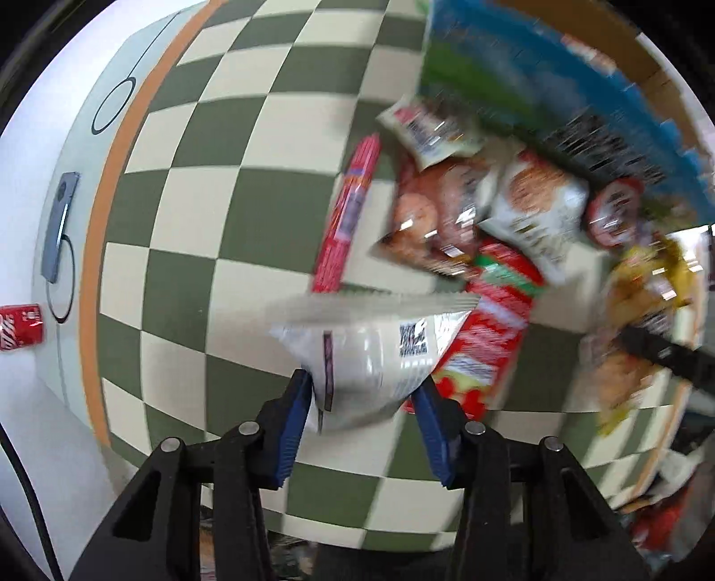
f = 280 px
Find a green-and-cream checkered tablecloth and give the pixel.
178,214
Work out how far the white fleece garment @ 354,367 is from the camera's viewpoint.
not in this picture
Where in the image do you see a red-and-green packet, and how far from the camera (in metres)?
487,330, 0.179 meters
depth of the spot at pixel 437,431
~0.076 meters
